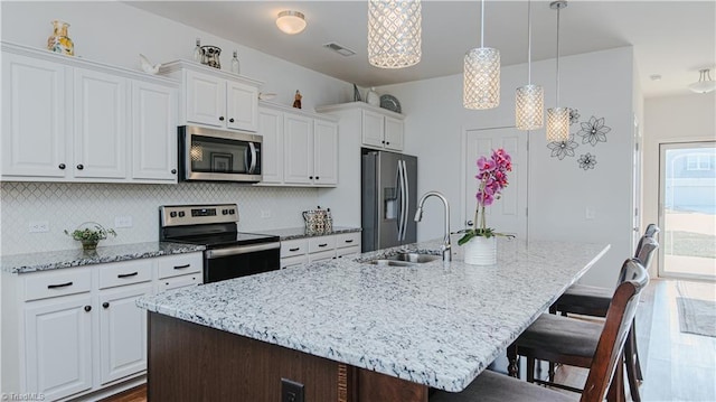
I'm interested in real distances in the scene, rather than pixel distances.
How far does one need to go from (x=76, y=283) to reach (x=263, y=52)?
2.82 metres

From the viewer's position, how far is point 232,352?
1310 mm

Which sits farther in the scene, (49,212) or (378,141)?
(378,141)

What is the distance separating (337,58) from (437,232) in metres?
2.32

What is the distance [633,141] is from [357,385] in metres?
4.39

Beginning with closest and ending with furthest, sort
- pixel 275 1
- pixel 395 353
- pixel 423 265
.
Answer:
pixel 395 353
pixel 423 265
pixel 275 1

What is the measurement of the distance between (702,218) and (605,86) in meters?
3.71

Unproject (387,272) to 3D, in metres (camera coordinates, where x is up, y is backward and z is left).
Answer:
(-0.32, -2.01, -0.13)

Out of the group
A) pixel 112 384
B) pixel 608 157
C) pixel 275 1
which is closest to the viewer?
pixel 112 384

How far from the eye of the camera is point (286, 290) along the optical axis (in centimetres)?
162

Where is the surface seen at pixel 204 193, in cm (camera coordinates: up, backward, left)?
(7, -386, 134)

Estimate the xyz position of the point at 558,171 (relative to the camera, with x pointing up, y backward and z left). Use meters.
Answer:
(0.30, -4.65, -2.10)

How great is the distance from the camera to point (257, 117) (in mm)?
3906

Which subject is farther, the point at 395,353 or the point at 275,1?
the point at 275,1

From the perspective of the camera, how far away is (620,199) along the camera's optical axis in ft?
14.2

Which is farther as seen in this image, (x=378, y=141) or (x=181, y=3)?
(x=378, y=141)

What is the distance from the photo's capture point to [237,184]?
12.8ft

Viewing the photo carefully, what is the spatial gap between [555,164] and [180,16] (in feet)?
12.5

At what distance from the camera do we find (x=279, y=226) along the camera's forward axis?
467cm

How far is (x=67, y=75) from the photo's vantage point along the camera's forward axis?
8.78ft

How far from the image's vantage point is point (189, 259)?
121 inches

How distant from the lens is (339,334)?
112 cm

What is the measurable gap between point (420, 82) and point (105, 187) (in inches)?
146
